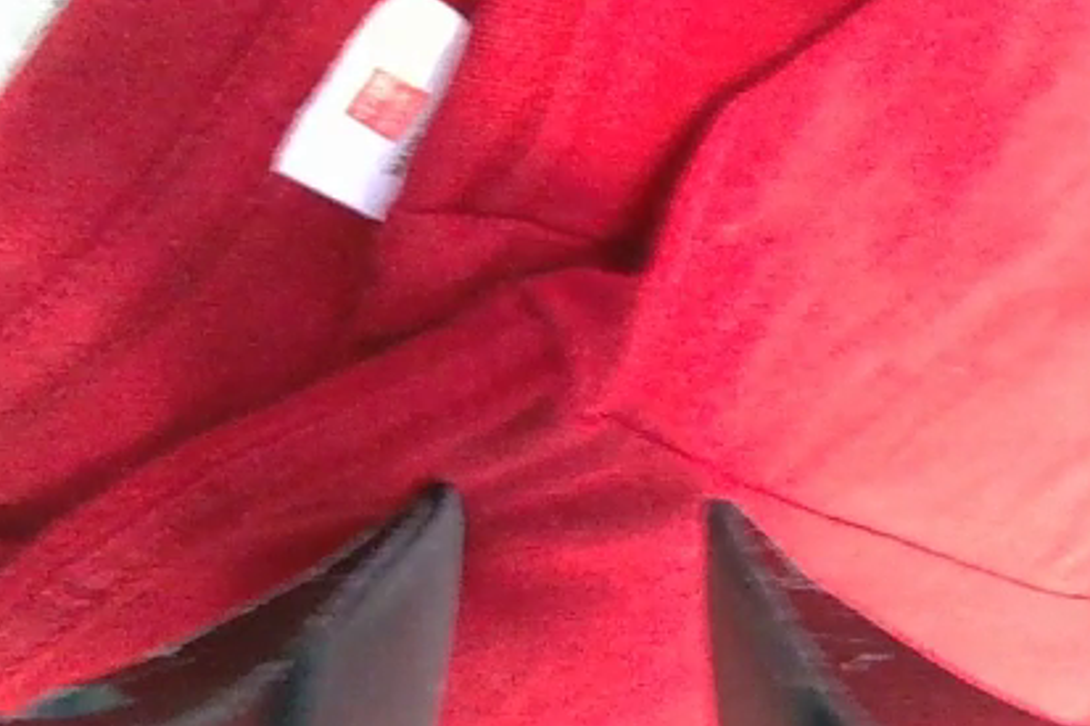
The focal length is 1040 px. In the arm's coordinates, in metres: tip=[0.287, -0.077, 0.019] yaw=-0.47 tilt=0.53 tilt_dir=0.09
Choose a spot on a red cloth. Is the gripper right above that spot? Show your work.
Red cloth: at (938, 162)
Where the gripper would land: (562, 501)
Error right in the image: about 0.056 m
Error up in the image: about 0.044 m
Image right, in the arm's axes = (cos(yaw), sin(yaw)) = (cos(-0.47), sin(-0.47)) = (0.892, -0.453)
Image up, in the arm's axes = (-sin(yaw), cos(yaw)) = (0.453, 0.892)
Move = error right * image right + error up * image up = 0.056 * (0.892, -0.453) + 0.044 * (0.453, 0.892) = (0.070, 0.014) m
Target = tip + move = (0.287, -0.077) + (0.070, 0.014) = (0.357, -0.063) m
Distance to move = sqrt(0.070^2 + 0.014^2) = 0.071 m
Lined up (within 0.02 m)? 0.071 >= 0.02, so no
